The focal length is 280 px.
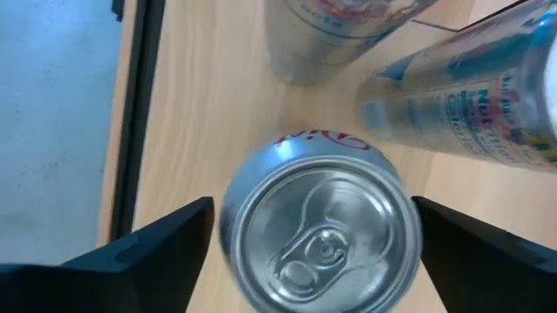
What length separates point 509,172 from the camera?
250 mm

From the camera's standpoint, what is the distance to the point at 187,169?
0.642 feet

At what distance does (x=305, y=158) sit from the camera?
0.286ft

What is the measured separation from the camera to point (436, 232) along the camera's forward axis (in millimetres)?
87

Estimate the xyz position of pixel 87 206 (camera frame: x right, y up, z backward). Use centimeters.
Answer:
(-70.7, -17.0, -101.9)

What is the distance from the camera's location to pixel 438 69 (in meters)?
0.106

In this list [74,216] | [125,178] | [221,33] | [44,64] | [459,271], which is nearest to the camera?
[459,271]

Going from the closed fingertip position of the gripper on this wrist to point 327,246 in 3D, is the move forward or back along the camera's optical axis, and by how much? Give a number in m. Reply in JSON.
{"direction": "back", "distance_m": 0.023}

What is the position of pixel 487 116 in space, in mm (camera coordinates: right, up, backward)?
(61, 13, -82)

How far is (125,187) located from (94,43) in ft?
3.181

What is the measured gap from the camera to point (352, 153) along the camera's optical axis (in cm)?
9.0

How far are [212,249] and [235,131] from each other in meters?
0.089

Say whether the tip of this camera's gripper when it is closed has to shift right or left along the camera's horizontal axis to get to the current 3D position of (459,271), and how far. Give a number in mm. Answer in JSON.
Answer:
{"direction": "right", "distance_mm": 40}

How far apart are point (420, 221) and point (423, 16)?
204mm

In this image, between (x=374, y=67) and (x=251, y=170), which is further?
(x=374, y=67)

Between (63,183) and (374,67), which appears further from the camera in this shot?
(63,183)

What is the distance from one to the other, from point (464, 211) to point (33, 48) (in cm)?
126.7

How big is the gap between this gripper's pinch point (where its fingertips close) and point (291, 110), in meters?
0.097

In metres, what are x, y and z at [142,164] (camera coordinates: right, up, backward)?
(-0.096, -0.003, -0.195)

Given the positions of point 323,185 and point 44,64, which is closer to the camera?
point 323,185

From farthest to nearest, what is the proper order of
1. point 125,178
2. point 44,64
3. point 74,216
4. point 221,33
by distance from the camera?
point 74,216 → point 44,64 → point 125,178 → point 221,33

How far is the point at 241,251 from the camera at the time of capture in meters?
0.087

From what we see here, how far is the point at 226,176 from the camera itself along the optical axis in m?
0.197

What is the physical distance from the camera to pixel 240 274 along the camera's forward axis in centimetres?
8.8

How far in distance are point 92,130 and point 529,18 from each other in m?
1.160

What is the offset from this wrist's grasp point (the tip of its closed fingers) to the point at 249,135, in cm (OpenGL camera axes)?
(-3.2, 3.6, -8.3)

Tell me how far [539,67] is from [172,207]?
7.89 inches
